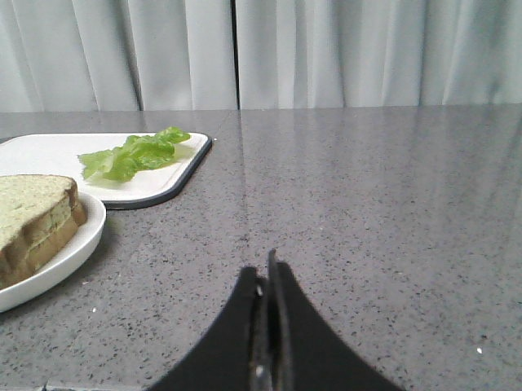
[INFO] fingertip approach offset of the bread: 0.171 metres.
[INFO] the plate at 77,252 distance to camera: 0.279 metres.
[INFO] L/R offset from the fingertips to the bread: Left: 0.162 metres.
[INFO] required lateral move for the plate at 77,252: Left.
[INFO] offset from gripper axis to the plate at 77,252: Left: 0.129 metres, then down: 0.070 metres.
